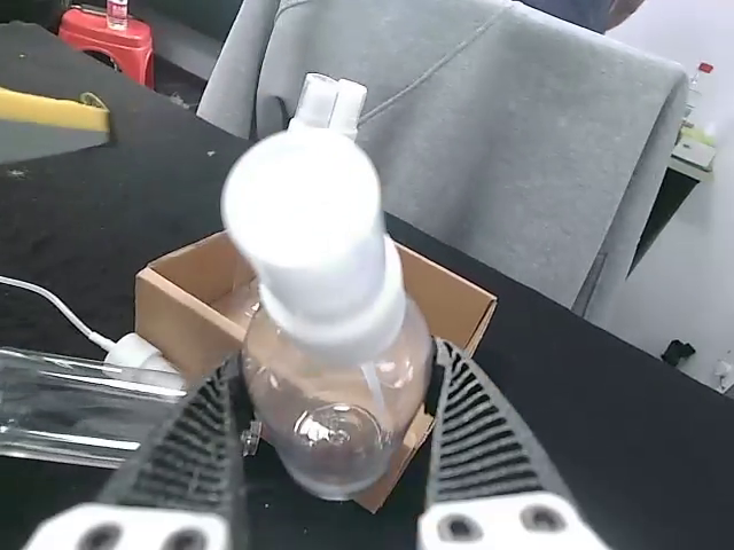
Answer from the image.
Question: Depth check: which is nearer the camera, the surface at (390,31) or the surface at (657,507)?
Answer: the surface at (657,507)

Question: The surface at (670,293) is how far from the camera (cm)?
Answer: 136.8 centimeters

Question: What is the depth value of the surface at (494,331) (cm)?
Answer: 36.3 centimeters

